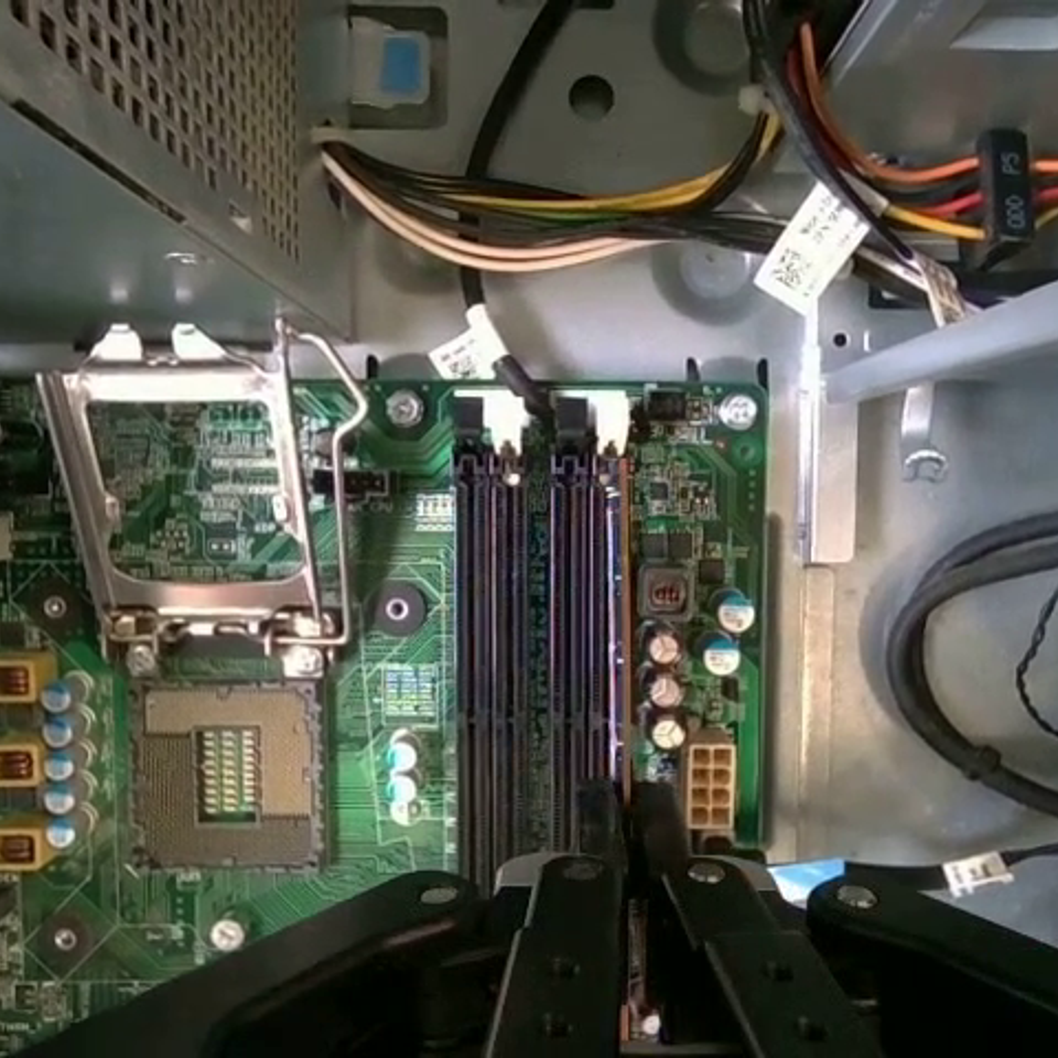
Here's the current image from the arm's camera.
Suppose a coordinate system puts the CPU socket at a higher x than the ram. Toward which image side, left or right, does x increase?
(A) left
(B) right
A
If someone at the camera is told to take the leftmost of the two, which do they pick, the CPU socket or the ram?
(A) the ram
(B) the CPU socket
B
